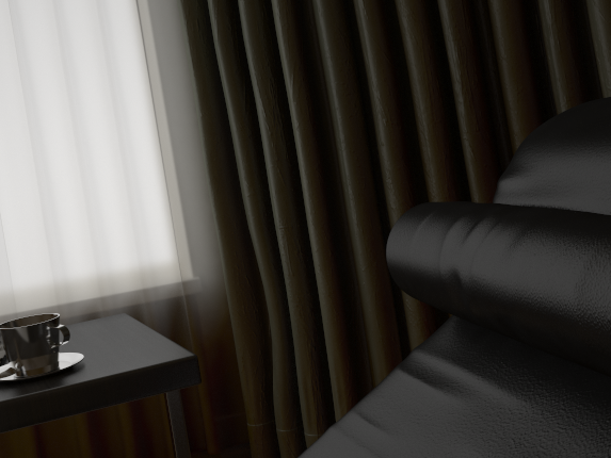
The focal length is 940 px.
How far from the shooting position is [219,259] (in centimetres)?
246

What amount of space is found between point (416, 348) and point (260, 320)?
3.94 feet

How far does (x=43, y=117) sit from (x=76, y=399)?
1.16 metres

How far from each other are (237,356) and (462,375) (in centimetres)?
137

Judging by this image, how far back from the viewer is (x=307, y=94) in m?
2.13

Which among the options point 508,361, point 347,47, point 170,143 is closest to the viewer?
point 508,361

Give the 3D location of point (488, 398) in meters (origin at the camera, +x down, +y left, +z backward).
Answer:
(0.17, -0.19, -1.01)

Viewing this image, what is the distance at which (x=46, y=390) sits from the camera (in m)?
1.32

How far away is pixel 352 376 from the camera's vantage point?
2186mm

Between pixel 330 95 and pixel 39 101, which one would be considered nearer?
pixel 330 95

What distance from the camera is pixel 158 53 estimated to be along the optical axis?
93.2 inches

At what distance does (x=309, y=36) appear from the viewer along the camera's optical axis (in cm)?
217

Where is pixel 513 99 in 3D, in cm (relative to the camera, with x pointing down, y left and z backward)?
(-27, -43, -196)

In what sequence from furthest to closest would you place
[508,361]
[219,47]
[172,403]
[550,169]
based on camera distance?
[219,47] > [172,403] > [550,169] > [508,361]

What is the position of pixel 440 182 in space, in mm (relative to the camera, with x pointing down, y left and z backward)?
(-100, -286, -2035)

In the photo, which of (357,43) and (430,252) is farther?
(357,43)

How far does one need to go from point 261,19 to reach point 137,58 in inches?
15.9

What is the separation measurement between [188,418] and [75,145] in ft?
2.52

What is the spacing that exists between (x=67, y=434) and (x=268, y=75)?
1.05 metres

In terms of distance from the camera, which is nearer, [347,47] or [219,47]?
[347,47]

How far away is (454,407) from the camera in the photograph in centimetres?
104

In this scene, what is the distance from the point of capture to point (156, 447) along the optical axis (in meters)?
2.47

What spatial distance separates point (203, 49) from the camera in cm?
229
